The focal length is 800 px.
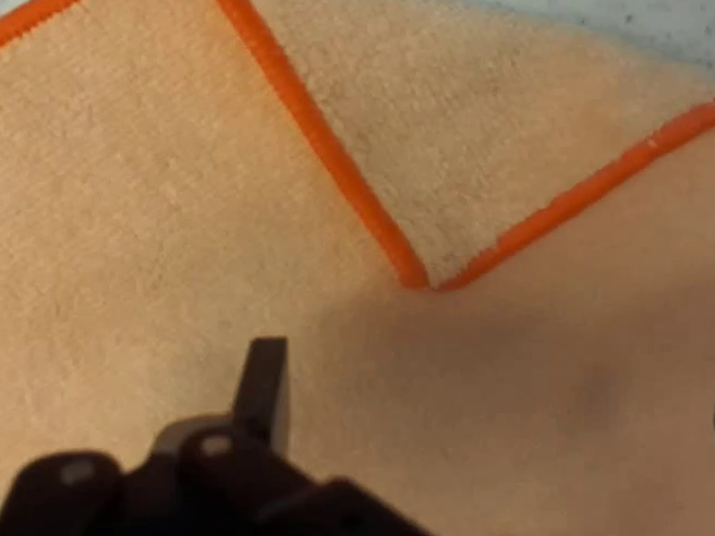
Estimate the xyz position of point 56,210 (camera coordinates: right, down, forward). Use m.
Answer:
(-0.070, -0.013, 0.185)

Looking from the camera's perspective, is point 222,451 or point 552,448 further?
point 552,448

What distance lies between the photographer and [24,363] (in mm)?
191

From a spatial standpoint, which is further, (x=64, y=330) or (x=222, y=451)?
(x=64, y=330)

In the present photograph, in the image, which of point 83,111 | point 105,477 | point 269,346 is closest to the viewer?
point 105,477

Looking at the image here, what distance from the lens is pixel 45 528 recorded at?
0.097 meters

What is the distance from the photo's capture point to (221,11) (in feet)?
0.595

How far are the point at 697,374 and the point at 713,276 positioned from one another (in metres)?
0.027

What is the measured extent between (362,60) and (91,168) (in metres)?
0.068

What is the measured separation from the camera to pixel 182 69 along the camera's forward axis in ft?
0.599

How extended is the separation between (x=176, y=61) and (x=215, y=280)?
0.052 metres

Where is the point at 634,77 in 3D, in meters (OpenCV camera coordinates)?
(0.069, -0.047, 0.199)

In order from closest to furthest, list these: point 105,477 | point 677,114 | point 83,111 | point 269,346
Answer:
point 105,477, point 269,346, point 83,111, point 677,114

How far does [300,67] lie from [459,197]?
5.0 cm

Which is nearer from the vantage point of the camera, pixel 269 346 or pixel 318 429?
pixel 269 346

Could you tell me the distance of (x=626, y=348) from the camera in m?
0.213

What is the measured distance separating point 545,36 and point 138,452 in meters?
0.143

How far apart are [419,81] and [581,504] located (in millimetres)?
123

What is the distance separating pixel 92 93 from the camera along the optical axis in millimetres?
181

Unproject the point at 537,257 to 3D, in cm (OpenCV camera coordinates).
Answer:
(4.6, -0.3, 20.5)

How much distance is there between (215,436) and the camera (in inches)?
4.58

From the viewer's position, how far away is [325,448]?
0.677 feet

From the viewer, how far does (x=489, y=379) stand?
0.687ft
